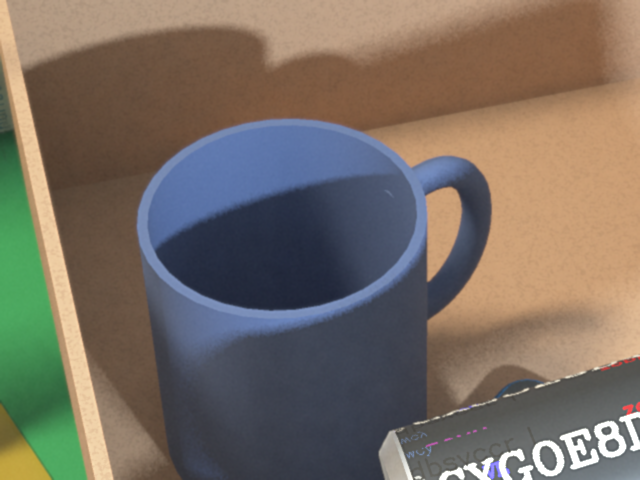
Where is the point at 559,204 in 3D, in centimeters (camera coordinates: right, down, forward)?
(8.6, -1.3, 69.9)

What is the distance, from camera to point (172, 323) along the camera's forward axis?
0.556 m

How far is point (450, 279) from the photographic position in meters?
0.631

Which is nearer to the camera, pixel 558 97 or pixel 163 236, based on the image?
pixel 163 236

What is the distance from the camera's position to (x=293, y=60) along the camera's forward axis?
0.700 metres

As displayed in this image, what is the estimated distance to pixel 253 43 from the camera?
0.690m

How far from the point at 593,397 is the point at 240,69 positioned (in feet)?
0.877

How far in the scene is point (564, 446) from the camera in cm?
45.9

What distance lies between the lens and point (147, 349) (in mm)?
655

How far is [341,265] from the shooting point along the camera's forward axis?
62.9 cm

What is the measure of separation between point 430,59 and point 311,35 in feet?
0.161

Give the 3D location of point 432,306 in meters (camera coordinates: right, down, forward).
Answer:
(0.036, 0.022, 0.630)

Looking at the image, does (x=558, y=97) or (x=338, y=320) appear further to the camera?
(x=558, y=97)

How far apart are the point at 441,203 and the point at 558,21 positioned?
83mm

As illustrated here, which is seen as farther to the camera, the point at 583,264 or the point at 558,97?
the point at 558,97

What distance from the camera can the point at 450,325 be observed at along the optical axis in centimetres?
65.8

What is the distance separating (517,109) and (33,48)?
7.37 inches
